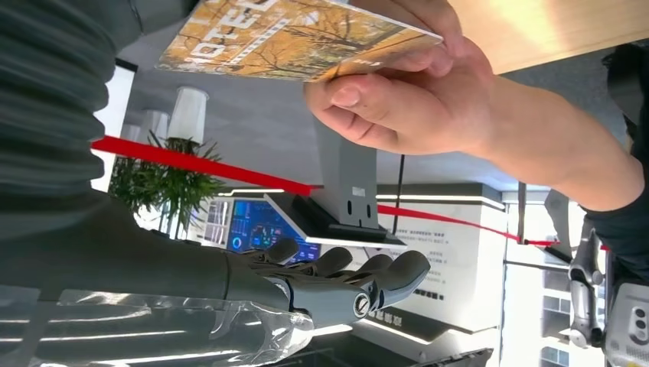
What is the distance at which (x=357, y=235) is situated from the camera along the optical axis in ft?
3.882

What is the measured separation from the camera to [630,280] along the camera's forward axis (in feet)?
4.571

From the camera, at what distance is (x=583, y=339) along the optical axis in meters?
1.539

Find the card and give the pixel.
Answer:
(295, 38)

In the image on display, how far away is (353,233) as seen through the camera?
1172 millimetres

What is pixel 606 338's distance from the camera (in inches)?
56.16
